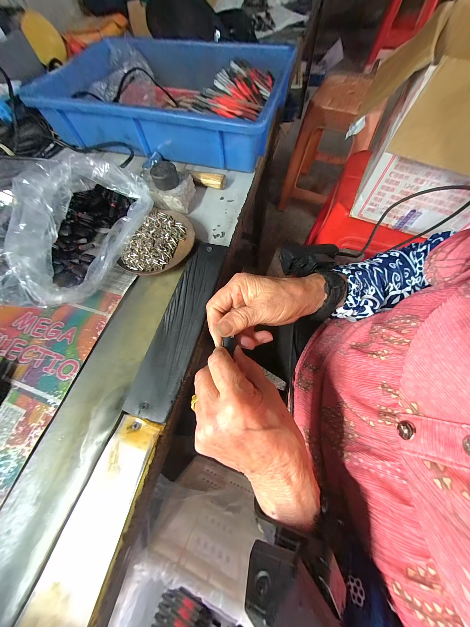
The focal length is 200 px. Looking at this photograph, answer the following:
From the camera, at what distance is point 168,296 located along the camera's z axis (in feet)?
0.861

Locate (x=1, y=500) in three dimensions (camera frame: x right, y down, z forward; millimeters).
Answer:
(-214, 171, 182)

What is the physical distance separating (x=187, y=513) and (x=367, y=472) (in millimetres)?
311

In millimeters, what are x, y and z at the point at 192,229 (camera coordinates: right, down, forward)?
(-61, -119, 284)

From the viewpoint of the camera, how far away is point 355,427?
0.194 metres

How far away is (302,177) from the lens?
1.298 metres

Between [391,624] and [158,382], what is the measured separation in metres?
0.244

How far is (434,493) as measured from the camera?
0.408 ft

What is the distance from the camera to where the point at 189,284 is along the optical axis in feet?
0.845

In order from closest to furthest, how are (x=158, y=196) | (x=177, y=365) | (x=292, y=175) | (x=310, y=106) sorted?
(x=177, y=365) < (x=158, y=196) < (x=310, y=106) < (x=292, y=175)

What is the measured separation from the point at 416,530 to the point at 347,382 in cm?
11.1

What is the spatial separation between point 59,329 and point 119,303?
0.079 meters

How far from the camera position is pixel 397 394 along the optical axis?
0.162 metres

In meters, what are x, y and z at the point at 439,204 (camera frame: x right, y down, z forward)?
(0.387, -0.206, 0.377)

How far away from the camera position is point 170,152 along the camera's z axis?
36.4 cm

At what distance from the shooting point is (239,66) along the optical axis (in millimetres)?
387

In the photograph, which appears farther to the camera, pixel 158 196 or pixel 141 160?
pixel 141 160

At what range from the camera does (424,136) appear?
0.291 metres

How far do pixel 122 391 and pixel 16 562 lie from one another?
14.4cm

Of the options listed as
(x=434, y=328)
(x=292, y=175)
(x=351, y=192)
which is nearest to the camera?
(x=434, y=328)

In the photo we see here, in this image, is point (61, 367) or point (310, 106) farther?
point (310, 106)

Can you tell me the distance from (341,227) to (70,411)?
2.161ft

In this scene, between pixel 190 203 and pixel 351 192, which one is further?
pixel 351 192
